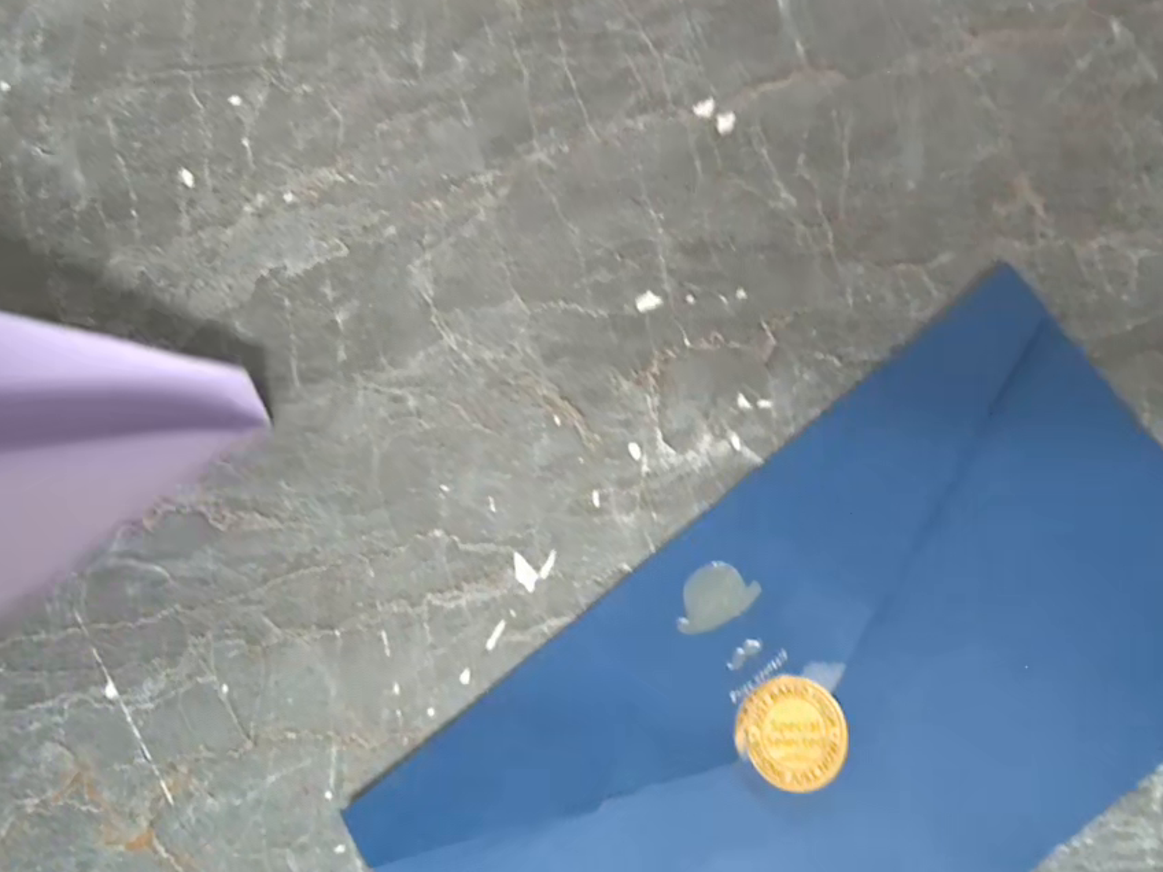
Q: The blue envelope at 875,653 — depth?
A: about 23 cm
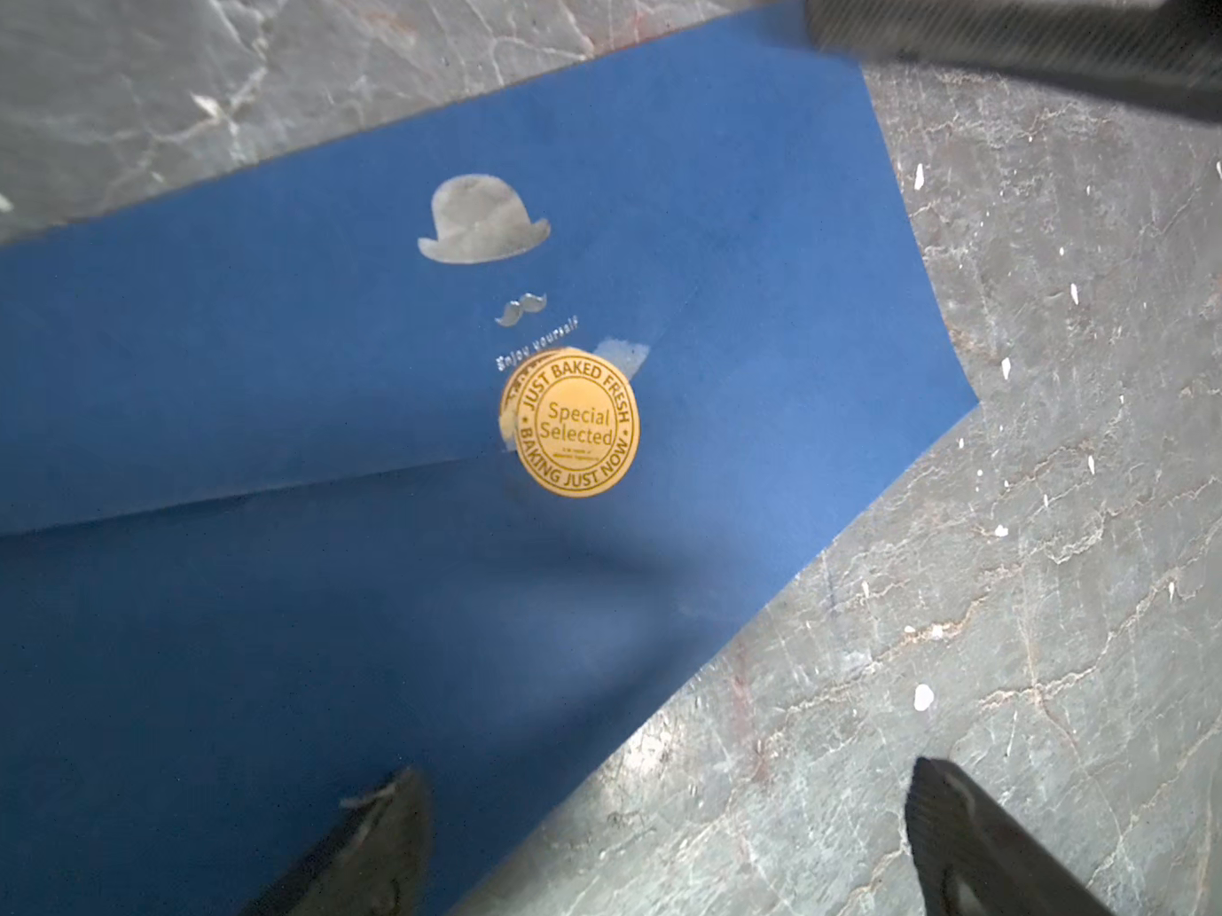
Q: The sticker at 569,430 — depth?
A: about 11 cm
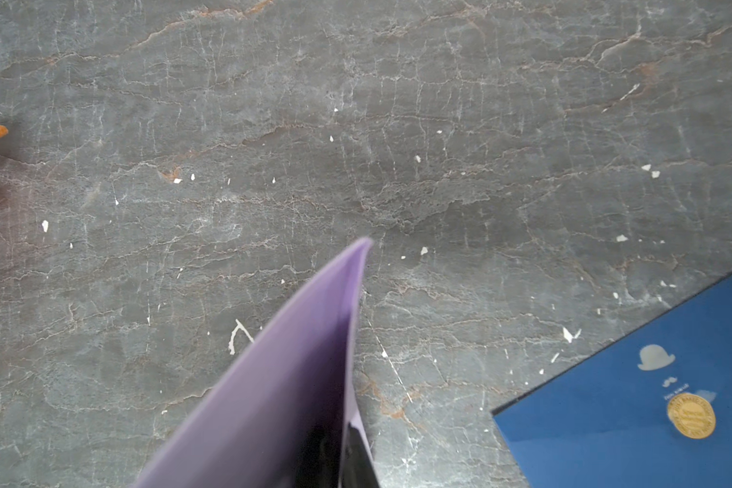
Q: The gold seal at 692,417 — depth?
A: about 21 cm
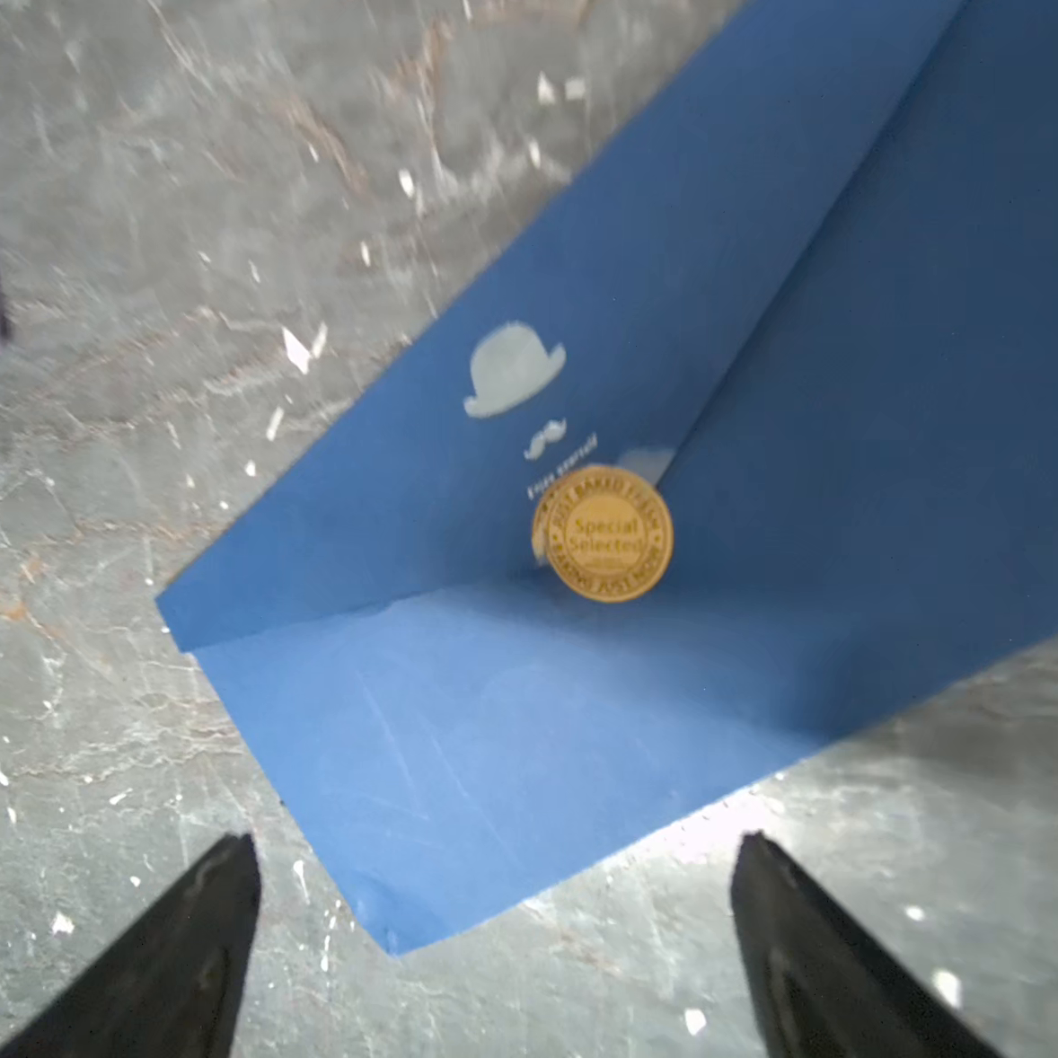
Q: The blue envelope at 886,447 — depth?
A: about 10 cm
